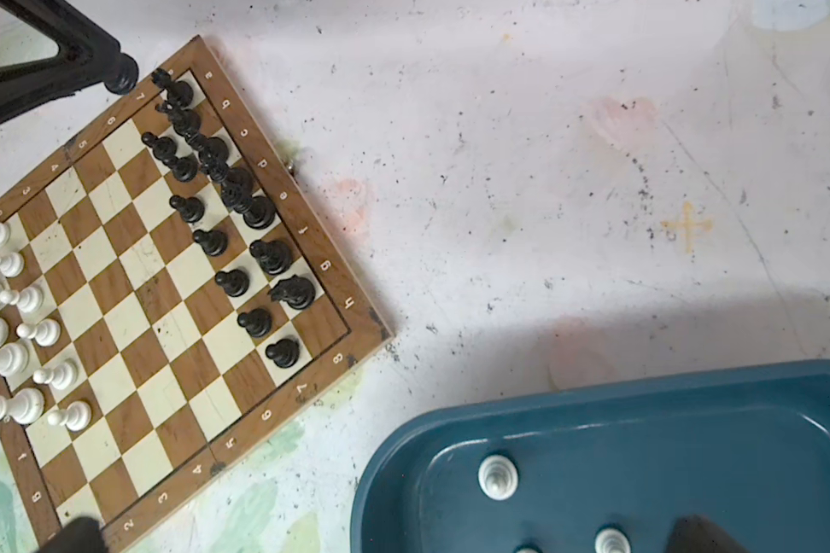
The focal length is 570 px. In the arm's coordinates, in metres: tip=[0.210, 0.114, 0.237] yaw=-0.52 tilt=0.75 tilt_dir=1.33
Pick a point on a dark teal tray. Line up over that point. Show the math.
Dark teal tray: at (827, 479)
Where the gripper would land: (483, 431)
Error right in the image ≈ 0.158 m
Error up in the image ≈ -0.018 m
Image right, in the arm's axes = (cos(yaw), sin(yaw)) = (cos(-0.52), sin(-0.52)) = (0.868, -0.497)
Image up, in the arm's axes = (-sin(yaw), cos(yaw)) = (0.497, 0.868)
Move = error right * image right + error up * image up = 0.158 * (0.868, -0.497) + (-0.018) * (0.497, 0.868) = (0.128, -0.094) m
Goal = tip + move = (0.210, 0.114) + (0.128, -0.094) = (0.338, 0.020) m
Length of the move = sqrt(0.128^2 + (-0.094)^2) = 0.159 m
Lined up before moving (within 0.02 m)? 0.159 >= 0.02, so no
